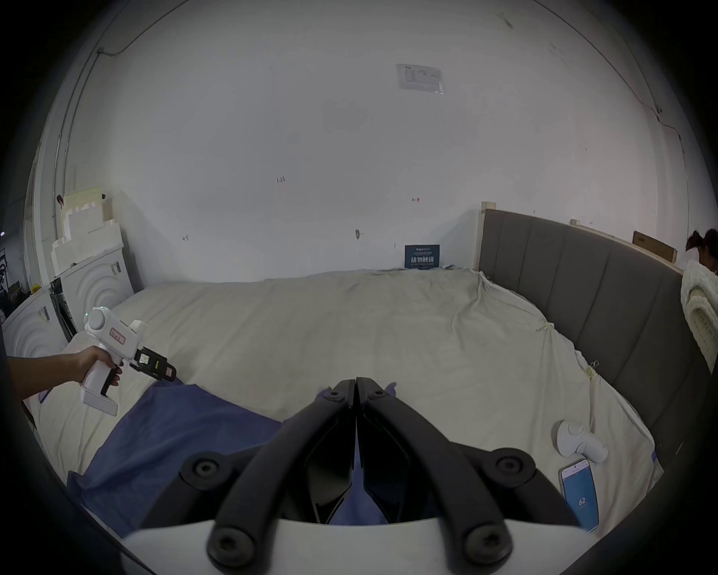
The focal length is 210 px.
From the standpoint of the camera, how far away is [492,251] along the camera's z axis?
77.6cm

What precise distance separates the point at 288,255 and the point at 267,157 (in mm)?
487

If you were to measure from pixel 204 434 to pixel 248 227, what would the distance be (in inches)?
36.51

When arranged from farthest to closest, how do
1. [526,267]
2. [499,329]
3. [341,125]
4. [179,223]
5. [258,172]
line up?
[179,223], [258,172], [341,125], [526,267], [499,329]

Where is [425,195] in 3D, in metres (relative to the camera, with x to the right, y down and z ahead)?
(0.306, -0.430, 0.896)

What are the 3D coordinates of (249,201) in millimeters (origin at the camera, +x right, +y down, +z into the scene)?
(-529, -414, 884)

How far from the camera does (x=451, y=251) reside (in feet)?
3.290

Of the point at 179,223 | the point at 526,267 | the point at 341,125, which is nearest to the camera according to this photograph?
the point at 526,267

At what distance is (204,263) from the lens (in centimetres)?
99.2

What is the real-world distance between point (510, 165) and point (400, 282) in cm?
88.3

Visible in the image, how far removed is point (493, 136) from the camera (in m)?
0.754

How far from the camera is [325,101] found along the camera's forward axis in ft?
2.328

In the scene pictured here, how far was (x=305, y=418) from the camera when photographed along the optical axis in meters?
0.068

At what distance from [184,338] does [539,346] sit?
3.265 feet

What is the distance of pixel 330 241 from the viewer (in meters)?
0.975

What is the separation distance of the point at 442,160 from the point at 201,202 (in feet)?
4.047

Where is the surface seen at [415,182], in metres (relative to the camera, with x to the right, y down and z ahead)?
(0.256, -0.483, 0.873)

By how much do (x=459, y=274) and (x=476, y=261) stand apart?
0.205m

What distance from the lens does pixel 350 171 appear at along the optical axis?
2.799 feet

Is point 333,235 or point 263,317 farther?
point 333,235

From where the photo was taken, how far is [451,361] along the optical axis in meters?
0.415

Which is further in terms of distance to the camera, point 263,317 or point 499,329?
point 263,317

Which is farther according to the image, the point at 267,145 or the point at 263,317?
the point at 267,145
